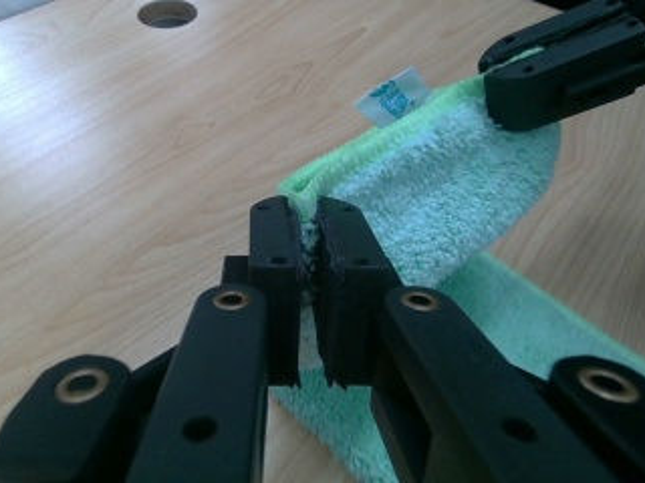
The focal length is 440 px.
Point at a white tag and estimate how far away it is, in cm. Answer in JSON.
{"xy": [402, 95], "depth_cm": 13.0}
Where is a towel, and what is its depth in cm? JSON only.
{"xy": [442, 176], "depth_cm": 11.9}
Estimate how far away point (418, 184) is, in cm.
11.5
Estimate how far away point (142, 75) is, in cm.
30.6
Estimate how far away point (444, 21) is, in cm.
36.5
